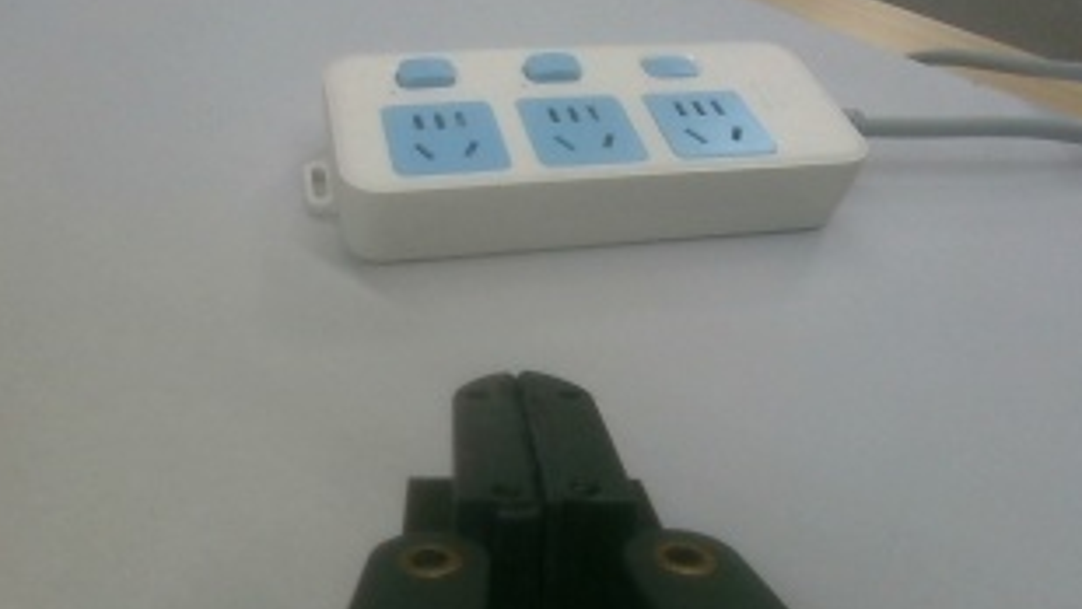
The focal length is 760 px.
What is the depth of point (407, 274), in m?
0.23
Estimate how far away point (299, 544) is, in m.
0.18
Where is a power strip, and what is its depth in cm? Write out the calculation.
Location: (505, 148)
Endpoints: (329, 159), (861, 138)
Span in pixels = sqrt((861 - 329)**2 + (159 - 138)**2) = 532 px
Actual span ~ 16.6 cm
Distance = focal length * actual span / span in pixels = 760 * 16.6 / 532 = 23.7 cm
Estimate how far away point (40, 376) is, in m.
0.20
